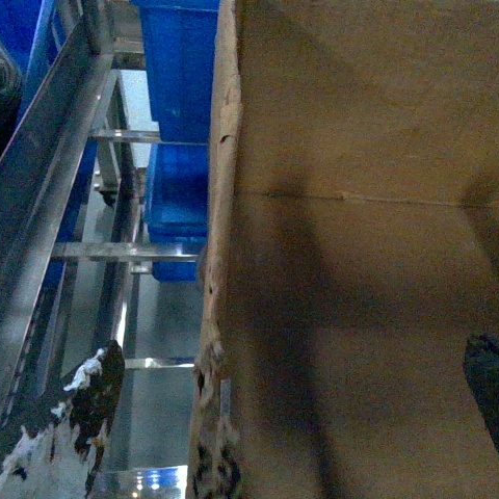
The left-right offset of the box @ 379,129 with respect to the end effector is 8.7 centimeters to the right.
Relative to the camera, the box @ 379,129 sits at a depth of 35.1 centimeters.
